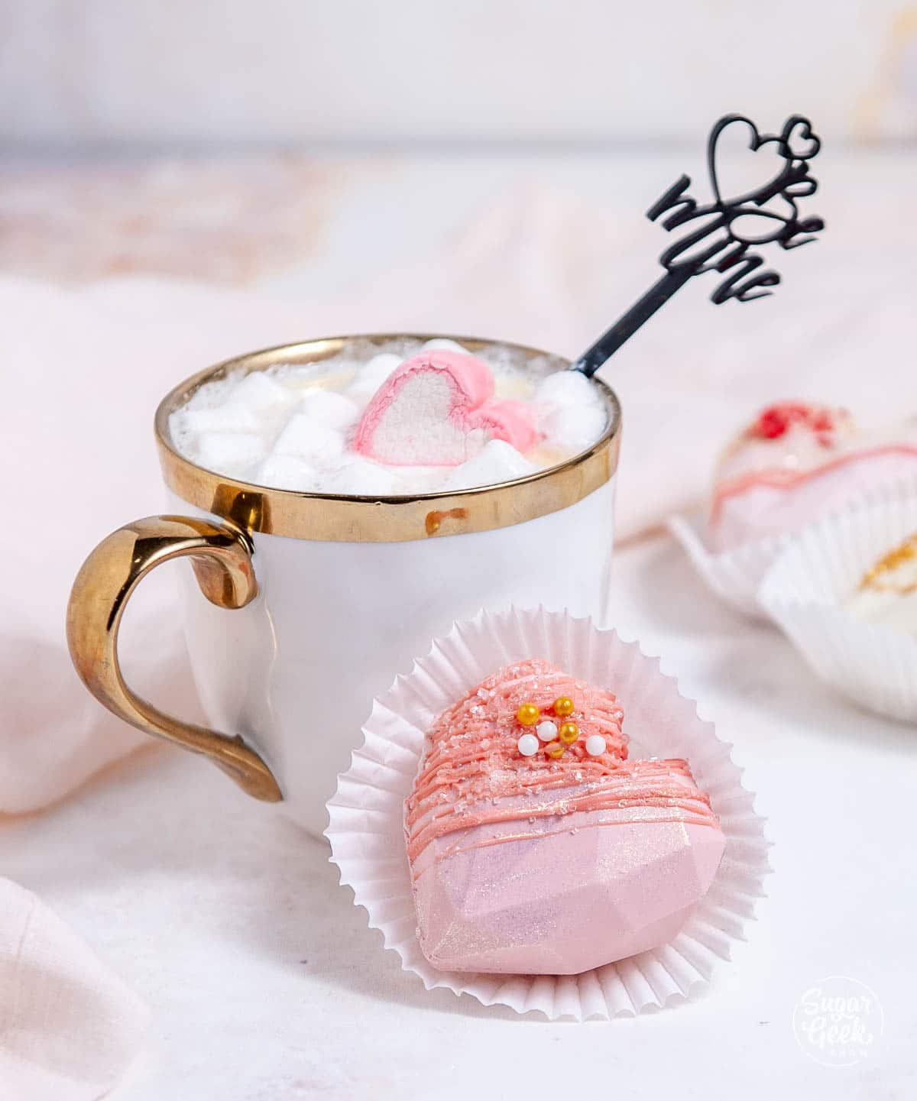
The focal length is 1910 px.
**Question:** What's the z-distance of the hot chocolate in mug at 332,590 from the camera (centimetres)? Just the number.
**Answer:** 33.1

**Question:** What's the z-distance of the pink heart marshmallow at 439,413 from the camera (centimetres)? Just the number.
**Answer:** 35.1

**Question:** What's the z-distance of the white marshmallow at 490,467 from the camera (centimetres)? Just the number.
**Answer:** 33.3

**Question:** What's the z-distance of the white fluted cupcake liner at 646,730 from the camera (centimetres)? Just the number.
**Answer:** 34.5

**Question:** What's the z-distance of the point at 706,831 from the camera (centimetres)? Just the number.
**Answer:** 32.0

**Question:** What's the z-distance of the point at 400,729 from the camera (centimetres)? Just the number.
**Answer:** 33.6

